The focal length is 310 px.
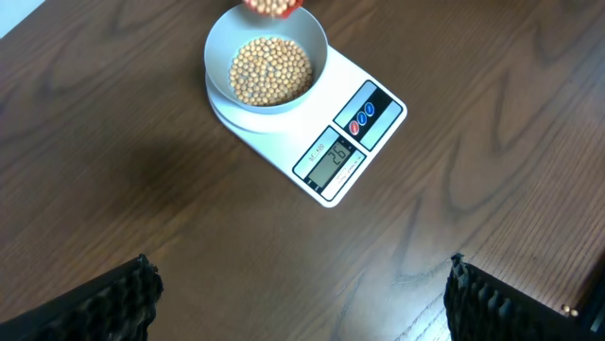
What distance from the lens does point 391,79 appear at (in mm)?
383

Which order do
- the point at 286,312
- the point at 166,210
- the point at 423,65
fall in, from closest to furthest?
the point at 286,312, the point at 166,210, the point at 423,65

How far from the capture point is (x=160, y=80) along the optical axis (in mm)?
382

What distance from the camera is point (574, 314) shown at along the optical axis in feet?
1.060

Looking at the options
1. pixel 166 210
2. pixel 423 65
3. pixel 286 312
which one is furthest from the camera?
pixel 423 65

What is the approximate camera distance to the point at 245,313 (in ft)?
1.057

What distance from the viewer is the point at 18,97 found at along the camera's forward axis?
1.232 ft

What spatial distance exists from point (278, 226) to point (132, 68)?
0.890 feet

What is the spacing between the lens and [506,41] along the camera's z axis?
1.303ft

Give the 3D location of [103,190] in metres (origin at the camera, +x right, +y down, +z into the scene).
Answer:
(-0.231, 0.023, 0.350)

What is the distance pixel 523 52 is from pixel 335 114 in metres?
0.268

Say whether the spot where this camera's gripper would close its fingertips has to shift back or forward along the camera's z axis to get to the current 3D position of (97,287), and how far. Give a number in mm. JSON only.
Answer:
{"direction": "back", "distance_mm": 22}

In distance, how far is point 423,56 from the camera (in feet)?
1.283

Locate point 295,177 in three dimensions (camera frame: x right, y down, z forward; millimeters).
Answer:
(-9, 8, 333)

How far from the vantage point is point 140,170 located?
0.356 m

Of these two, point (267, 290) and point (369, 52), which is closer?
point (267, 290)

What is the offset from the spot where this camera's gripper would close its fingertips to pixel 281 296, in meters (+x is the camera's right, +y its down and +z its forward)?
(-0.023, 0.100, 0.231)

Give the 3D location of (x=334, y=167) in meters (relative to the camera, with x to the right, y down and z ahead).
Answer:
(0.033, -0.004, 0.340)

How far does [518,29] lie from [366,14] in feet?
0.663

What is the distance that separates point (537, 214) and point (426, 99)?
0.596 feet

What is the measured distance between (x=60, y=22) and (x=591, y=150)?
27.09 inches

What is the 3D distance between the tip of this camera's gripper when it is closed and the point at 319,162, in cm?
24.7

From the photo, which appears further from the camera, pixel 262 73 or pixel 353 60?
pixel 353 60

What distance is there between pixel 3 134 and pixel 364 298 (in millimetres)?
463

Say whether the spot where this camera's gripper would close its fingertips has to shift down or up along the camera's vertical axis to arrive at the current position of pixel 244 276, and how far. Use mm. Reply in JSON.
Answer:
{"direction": "down", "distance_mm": 80}

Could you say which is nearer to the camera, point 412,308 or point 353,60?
point 412,308

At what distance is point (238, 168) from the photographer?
357 mm
